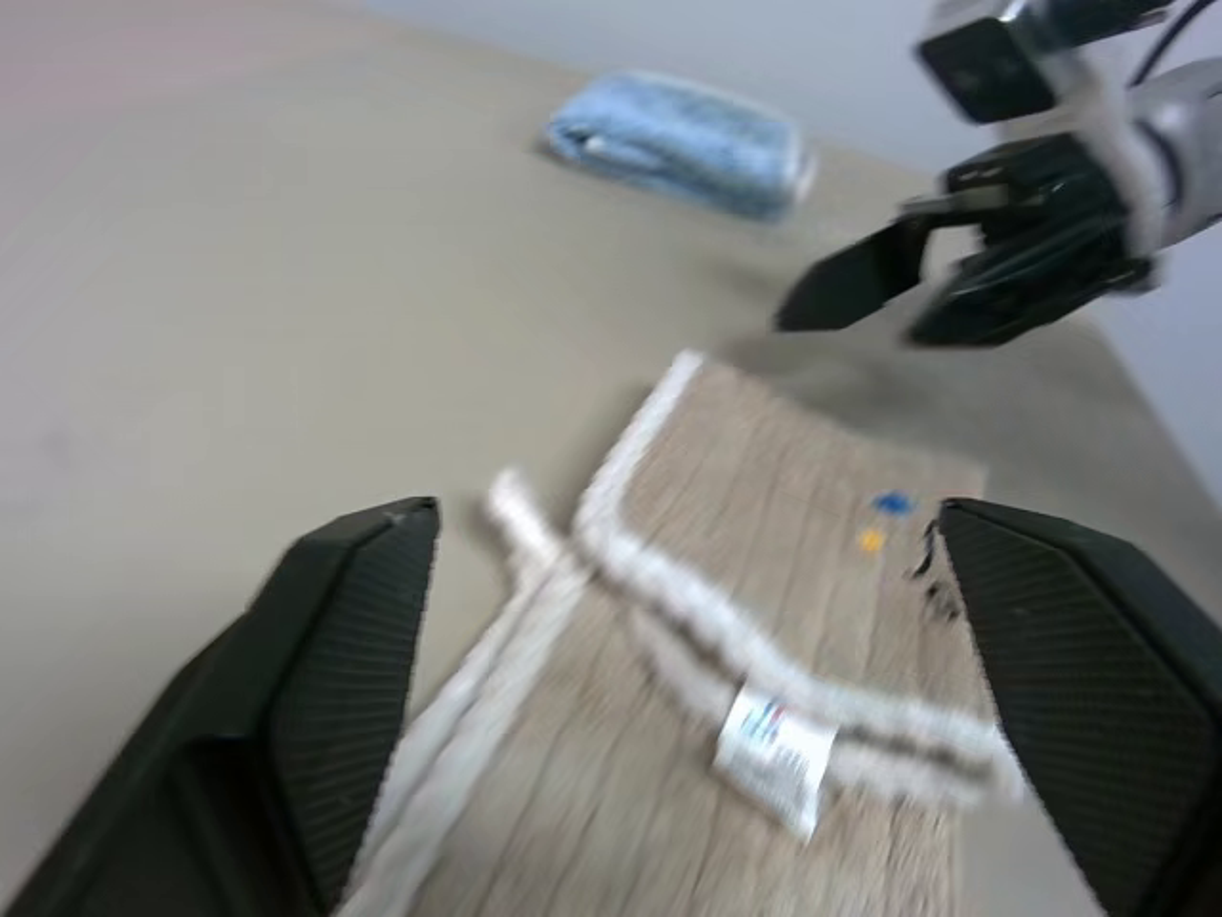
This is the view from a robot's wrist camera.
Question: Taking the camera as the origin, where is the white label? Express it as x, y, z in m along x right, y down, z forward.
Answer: 0.036, 0.065, 0.169

